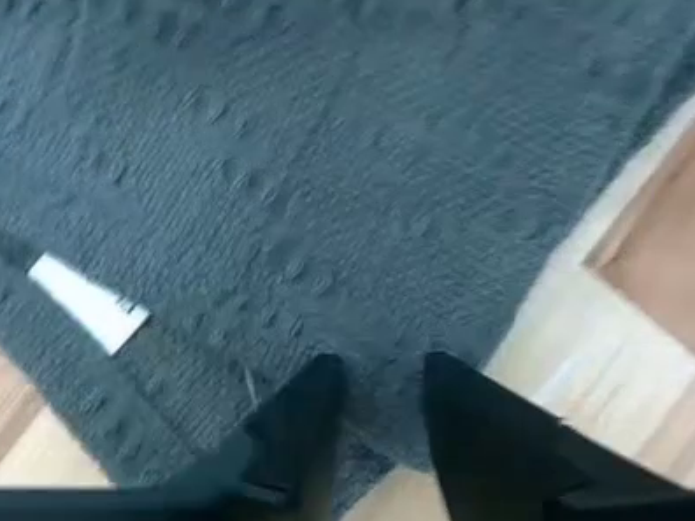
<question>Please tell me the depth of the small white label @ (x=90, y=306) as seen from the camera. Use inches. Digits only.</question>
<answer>4.7</answer>
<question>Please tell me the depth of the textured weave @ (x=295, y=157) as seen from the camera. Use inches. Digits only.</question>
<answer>4.7</answer>
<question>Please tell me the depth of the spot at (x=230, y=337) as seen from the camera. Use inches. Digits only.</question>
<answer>4.6</answer>
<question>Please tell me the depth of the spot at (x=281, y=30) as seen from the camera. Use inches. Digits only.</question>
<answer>4.8</answer>
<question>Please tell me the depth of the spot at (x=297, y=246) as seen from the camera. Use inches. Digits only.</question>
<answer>4.7</answer>
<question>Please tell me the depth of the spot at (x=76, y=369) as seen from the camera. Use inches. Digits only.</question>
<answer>4.6</answer>
